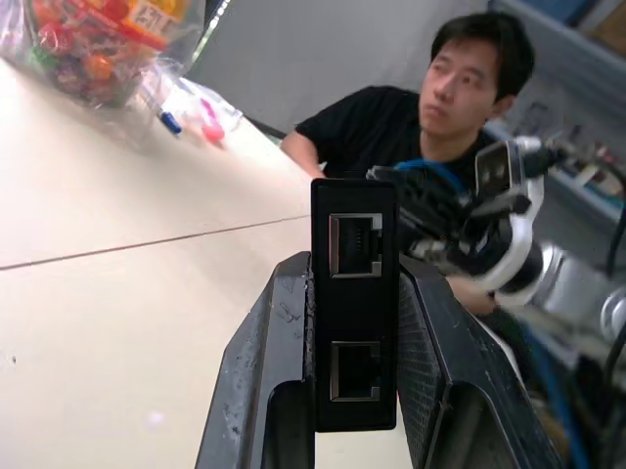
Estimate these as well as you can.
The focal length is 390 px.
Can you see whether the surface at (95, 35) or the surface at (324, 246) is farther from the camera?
The surface at (95, 35).

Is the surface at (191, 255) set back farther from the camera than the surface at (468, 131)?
No.

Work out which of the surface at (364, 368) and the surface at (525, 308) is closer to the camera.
The surface at (364, 368).

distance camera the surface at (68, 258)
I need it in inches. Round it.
8 inches.

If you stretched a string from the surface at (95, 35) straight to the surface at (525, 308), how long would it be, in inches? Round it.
17 inches.

